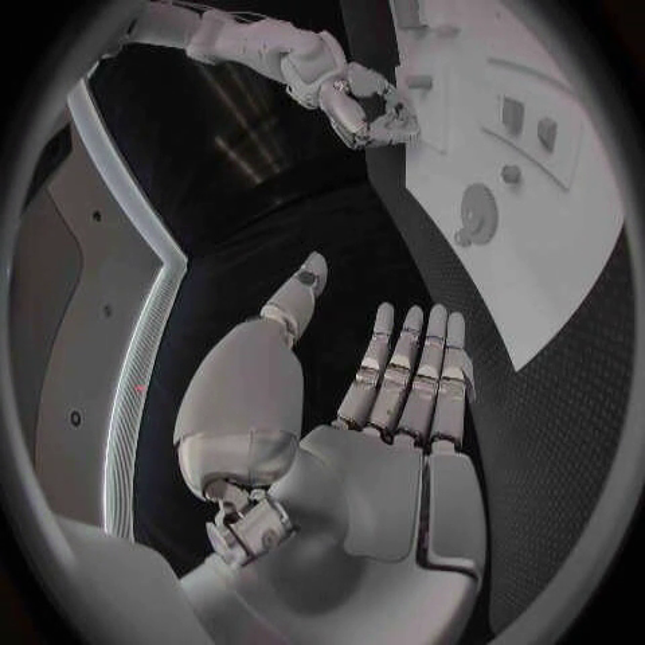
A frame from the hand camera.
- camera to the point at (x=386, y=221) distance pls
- About 104.9 cm.
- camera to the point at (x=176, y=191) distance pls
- About 101.7 cm.
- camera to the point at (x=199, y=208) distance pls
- About 120.1 cm.
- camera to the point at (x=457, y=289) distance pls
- About 28.8 cm.
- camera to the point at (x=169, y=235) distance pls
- About 129.7 cm.
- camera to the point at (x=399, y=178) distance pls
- About 41.9 cm.
